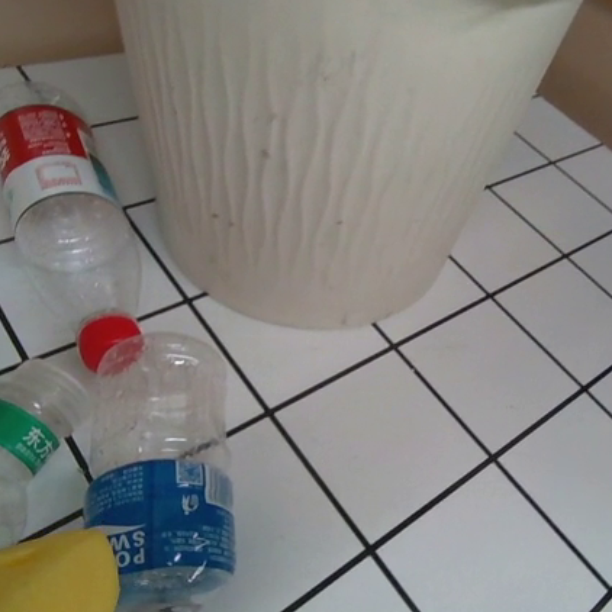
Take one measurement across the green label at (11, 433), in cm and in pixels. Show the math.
Real size ~ 1.8 cm
Endpoints: (3, 447), (26, 412)
Apparent size = sqrt((26 - 3)**2 + (447 - 412)**2) = 42 px
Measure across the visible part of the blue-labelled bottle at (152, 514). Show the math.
Real size ~ 6.0 cm
Endpoints: (86, 517), (232, 512)
Apparent size = sqrt((232 - 86)**2 + (517 - 512)**2) = 146 px
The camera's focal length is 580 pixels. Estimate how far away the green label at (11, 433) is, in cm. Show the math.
Distance = focal length * real size / apparent size = 580 * 1.8 / 42 = 24.9 cm
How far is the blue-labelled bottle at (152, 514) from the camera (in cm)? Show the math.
Distance = focal length * real size / apparent size = 580 * 6.0 / 146 = 23.8 cm
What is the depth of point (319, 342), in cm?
38.3
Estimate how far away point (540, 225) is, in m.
0.52
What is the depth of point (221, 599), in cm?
27.7
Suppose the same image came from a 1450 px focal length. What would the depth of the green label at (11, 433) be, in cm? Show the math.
Distance = focal length * real size / apparent size = 1450 * 1.8 / 42 = 62.1 cm
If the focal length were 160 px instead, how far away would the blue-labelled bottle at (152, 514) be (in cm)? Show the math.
Distance = focal length * real size / apparent size = 160 * 6.0 / 146 = 6.6 cm
